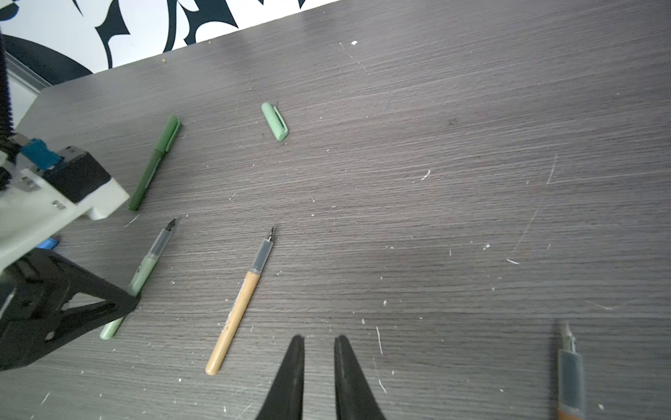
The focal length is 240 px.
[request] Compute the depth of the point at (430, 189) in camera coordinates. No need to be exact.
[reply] Around 21 centimeters
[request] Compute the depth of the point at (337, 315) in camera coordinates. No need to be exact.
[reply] Around 19 centimeters
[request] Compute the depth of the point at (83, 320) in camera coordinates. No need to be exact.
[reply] Around 21 centimeters
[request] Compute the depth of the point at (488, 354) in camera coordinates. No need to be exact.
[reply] Around 15 centimeters
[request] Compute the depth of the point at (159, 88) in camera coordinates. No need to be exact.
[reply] Around 41 centimeters
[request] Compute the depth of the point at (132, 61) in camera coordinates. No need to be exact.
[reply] Around 51 centimeters
